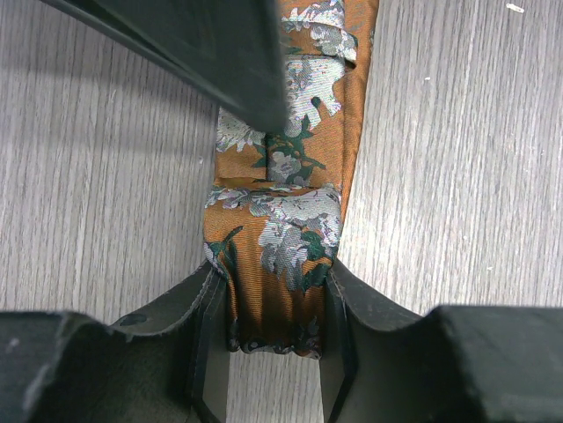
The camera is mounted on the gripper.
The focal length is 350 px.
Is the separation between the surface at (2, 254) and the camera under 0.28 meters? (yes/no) Yes.
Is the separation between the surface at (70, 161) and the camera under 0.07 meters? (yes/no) No.
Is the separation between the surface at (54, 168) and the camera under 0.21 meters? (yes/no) Yes.
